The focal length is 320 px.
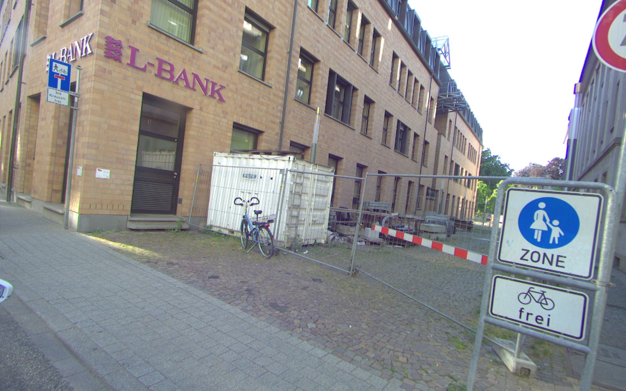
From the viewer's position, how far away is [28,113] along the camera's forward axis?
10.9 m

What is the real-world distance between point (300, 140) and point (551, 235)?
12.0m

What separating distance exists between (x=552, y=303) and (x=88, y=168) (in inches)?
404

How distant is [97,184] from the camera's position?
306 inches

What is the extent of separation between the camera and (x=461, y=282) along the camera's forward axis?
278 inches

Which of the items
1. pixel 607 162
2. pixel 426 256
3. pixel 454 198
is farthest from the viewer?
pixel 454 198

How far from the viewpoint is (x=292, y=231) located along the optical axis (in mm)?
8619

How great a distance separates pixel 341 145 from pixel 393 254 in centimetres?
805

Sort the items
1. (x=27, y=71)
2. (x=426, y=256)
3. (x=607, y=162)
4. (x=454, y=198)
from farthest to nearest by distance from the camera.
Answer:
(x=454, y=198)
(x=607, y=162)
(x=27, y=71)
(x=426, y=256)

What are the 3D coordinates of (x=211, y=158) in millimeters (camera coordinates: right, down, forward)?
(-3287, -1413, 10266)

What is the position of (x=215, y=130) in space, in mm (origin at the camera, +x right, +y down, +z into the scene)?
(-3166, -2247, 10241)

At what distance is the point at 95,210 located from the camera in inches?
307

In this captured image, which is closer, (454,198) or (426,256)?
(426,256)

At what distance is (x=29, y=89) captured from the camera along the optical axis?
10.7m

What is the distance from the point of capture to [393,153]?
22354 millimetres

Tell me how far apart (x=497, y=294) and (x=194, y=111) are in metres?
9.04

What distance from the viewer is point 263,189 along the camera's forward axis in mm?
8704

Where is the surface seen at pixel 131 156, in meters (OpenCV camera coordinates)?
(-4.73, -1.19, 8.33)

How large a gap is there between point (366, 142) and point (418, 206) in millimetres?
12892

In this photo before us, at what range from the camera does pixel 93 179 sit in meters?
7.69

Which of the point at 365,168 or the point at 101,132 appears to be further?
the point at 365,168

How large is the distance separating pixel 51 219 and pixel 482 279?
11242 millimetres

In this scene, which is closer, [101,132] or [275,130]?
[101,132]
